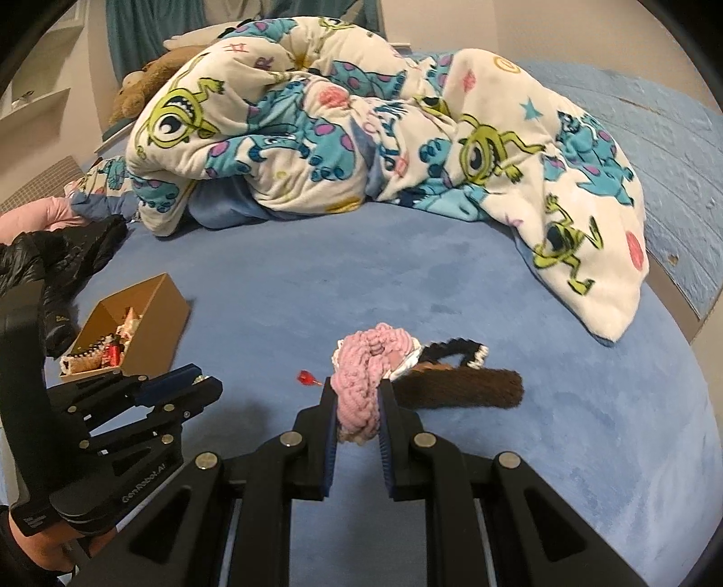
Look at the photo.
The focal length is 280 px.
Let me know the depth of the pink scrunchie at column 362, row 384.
0.122 m
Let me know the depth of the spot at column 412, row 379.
0.224 m
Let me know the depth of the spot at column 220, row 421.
0.253 m
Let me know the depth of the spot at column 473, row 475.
0.062 m
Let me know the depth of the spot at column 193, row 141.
0.407 m
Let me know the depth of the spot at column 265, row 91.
0.433 m
